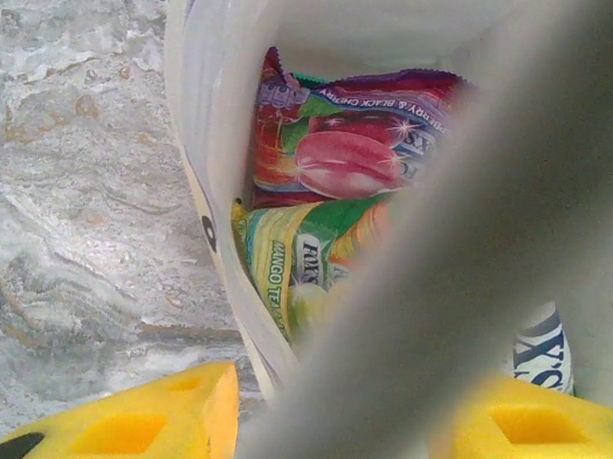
the purple-topped packet at pixel (350, 141) or the spot at pixel (341, 243) nearer camera = the spot at pixel (341, 243)
depth of the spot at pixel (6, 188) = 29.3 cm
camera range to the spot at pixel (316, 157) = 21.3 cm
the spot at pixel (169, 349) depth from viewpoint = 31.4 cm
the spot at pixel (94, 185) distance from viewpoint = 30.4 cm
estimated depth of the spot at pixel (56, 173) = 30.0 cm
the spot at pixel (351, 91) observed depth = 22.5 cm
